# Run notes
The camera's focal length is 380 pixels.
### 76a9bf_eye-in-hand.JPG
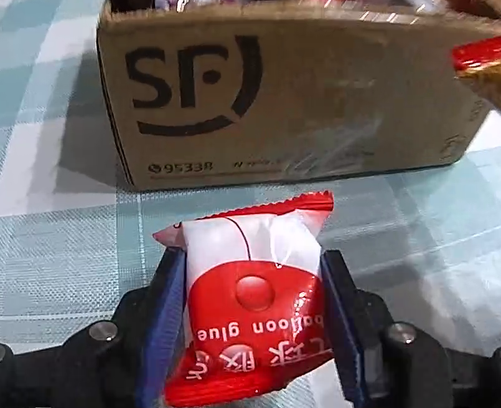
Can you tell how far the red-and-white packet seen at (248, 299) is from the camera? It's roughly 109 mm from the lens.
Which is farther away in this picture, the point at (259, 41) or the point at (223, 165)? That would be the point at (223, 165).
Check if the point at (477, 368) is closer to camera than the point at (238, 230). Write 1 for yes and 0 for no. 1
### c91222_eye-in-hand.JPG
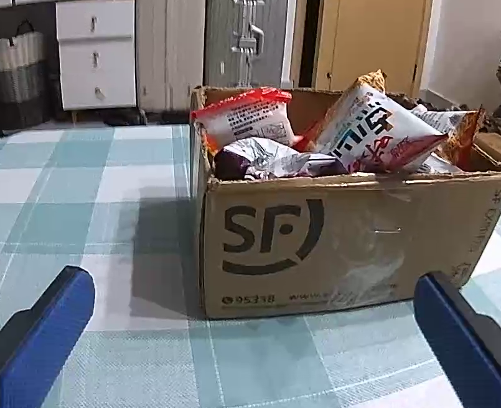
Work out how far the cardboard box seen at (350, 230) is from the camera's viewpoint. Estimated at 208 mm.
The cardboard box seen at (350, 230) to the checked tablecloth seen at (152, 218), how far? Roughly 189 mm.
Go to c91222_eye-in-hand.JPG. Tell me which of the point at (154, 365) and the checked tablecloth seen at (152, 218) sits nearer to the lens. The point at (154, 365) is nearer.
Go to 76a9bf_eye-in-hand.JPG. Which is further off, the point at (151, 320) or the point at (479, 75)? The point at (479, 75), I'd say.
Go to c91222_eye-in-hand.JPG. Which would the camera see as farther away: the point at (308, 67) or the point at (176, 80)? The point at (308, 67), by depth.
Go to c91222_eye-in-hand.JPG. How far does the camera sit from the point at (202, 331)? That's 232 mm.
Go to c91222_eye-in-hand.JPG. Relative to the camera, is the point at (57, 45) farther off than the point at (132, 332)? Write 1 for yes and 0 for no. 1
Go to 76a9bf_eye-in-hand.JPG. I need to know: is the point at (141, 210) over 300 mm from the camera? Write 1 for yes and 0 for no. 0
